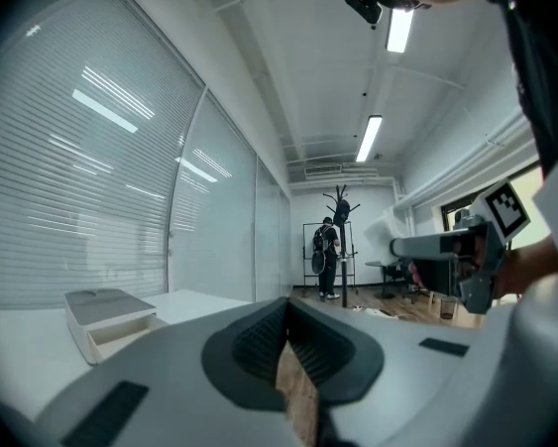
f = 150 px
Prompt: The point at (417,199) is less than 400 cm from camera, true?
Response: yep

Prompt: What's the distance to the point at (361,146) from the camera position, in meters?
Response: ~2.143 m

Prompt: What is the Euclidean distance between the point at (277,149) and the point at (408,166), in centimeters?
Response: ~306.1 cm

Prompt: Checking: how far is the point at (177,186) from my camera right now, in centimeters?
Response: ~76.4 cm

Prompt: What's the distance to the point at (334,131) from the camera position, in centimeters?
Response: ~261.0 cm

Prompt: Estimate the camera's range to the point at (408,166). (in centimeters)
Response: ~267.5 cm

